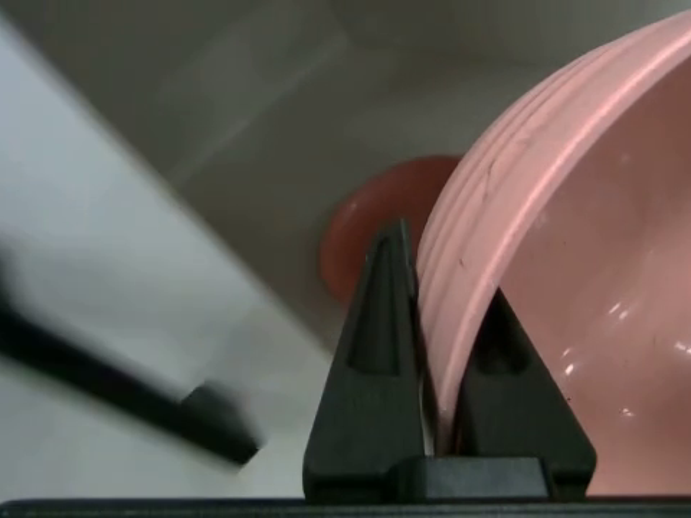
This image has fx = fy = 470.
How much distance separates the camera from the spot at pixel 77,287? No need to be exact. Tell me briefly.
The camera sees the spot at pixel 77,287 at a depth of 11 cm.
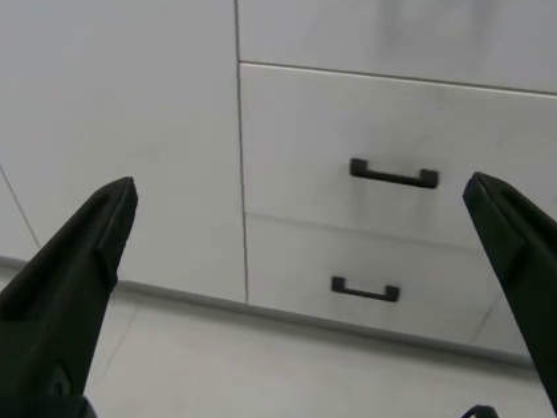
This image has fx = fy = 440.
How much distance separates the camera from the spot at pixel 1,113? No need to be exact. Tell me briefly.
The camera sees the spot at pixel 1,113 at a depth of 56 cm.
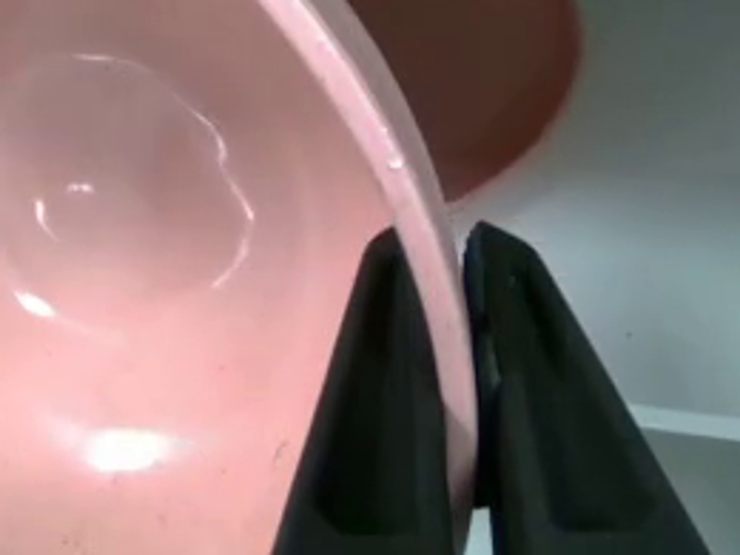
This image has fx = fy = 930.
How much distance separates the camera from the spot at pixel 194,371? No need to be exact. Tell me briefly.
The camera sees the spot at pixel 194,371 at a depth of 16 cm.
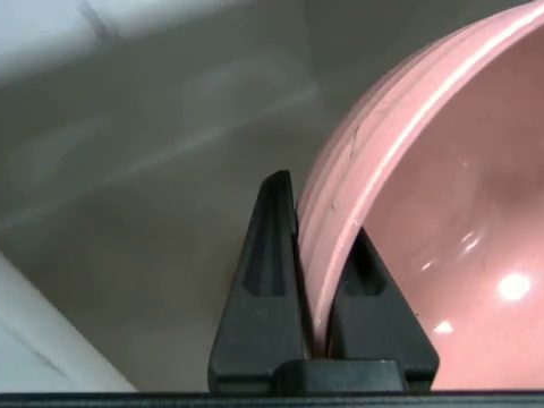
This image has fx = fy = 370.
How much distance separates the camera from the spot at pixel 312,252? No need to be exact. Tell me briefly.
The camera sees the spot at pixel 312,252 at a depth of 8 cm.
